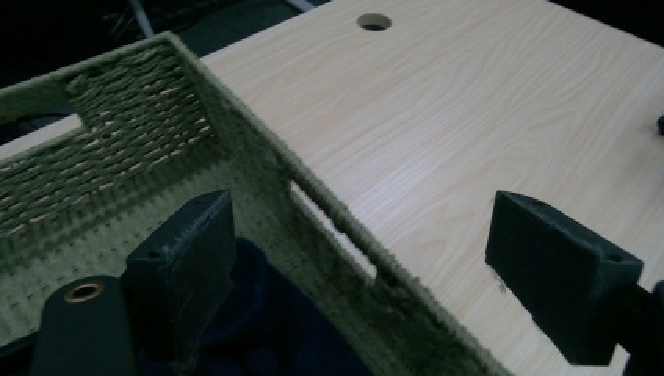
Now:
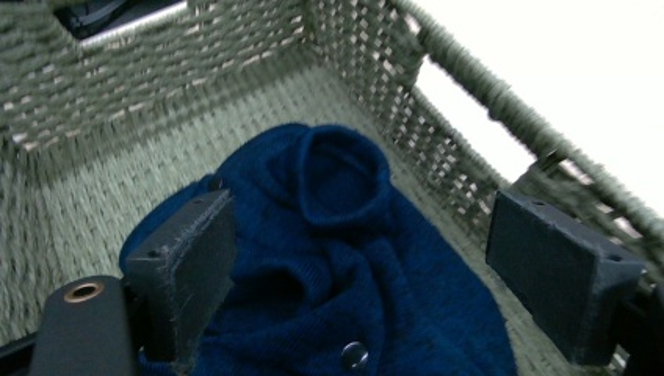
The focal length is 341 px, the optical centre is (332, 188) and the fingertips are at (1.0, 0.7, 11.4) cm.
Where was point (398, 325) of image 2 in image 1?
out of view
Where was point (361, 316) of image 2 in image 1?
out of view
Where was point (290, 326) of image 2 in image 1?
out of view
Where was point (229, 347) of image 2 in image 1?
out of view
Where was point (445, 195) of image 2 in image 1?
[339, 282]
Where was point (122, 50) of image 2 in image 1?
[14, 172]
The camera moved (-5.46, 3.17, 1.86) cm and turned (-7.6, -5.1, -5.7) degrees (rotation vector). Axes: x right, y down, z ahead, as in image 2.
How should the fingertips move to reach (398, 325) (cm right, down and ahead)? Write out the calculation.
Same point in image 1: out of view, so can't triangulate
Depth by eye ≈ 16.0 cm
Right of the camera = (x - centre x) * depth / focal length = (398 - 332) * 16.0 / 341 = 3.1 cm
Down from the camera = (y - centre y) * depth / focal length = (325 - 188) * 16.0 / 341 = 6.4 cm
From the fingertips = (right, down, depth) - fingertips = (3.1, 6.4, 16.0) - (1.0, 0.7, 11.4) = (2.1, 5.7, 4.6) cm
Is that point where the fingertips would close? no
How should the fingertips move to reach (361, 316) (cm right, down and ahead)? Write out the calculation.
Same point in image 1: out of view, so can't triangulate
Depth by eye ≈ 15.9 cm
Right of the camera = (x - centre x) * depth / focal length = (361 - 332) * 15.9 / 341 = 1.4 cm
Down from the camera = (y - centre y) * depth / focal length = (316 - 188) * 15.9 / 341 = 6.0 cm
From the fingertips = (right, down, depth) - fingertips = (1.4, 6.0, 15.9) - (1.0, 0.7, 11.4) = (0.4, 5.3, 4.5) cm
Is that point where the fingertips would close? no
